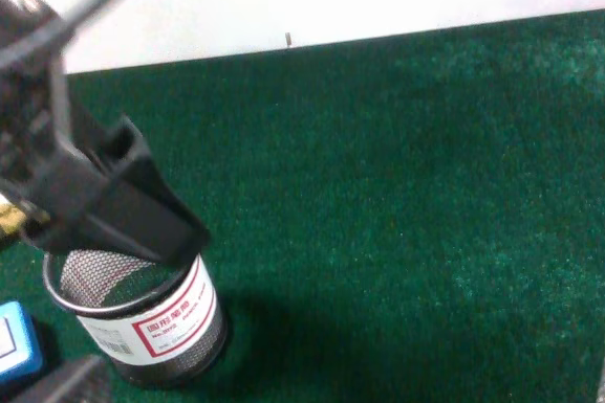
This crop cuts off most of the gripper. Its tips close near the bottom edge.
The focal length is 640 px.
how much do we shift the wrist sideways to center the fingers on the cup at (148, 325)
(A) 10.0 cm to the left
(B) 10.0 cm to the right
A
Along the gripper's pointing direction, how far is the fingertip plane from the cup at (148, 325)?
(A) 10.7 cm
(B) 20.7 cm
B
